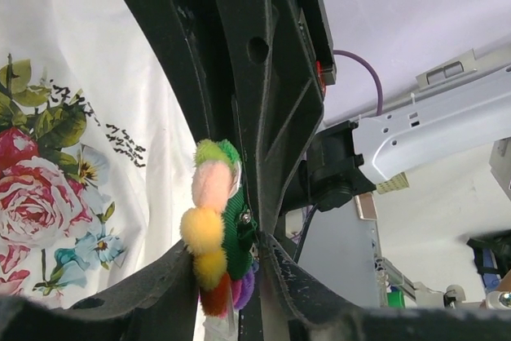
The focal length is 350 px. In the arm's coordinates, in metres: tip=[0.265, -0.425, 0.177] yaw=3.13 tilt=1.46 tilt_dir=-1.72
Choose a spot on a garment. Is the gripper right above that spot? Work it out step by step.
Garment: at (47, 146)
Spot straight below the gripper: (230, 239)
Error right in the image ≈ -0.034 m
Error up in the image ≈ 0.102 m
Image right, in the arm's axes = (cos(yaw), sin(yaw)) = (cos(3.13), sin(3.13)) = (-1.000, 0.012)
Image up, in the arm's axes = (-sin(yaw), cos(yaw)) = (-0.012, -1.000)
Move = error right × image right + error up × image up = -0.034 × (-1.000, 0.012) + 0.102 × (-0.012, -1.000) = (0.033, -0.102) m
New position = tip + move = (0.265, -0.425) + (0.033, -0.102) = (0.298, -0.527) m
Length of the move = √(0.033² + (-0.102)²) = 0.107 m
Lined up (within 0.02 m)? 0.107 ≥ 0.02, so no
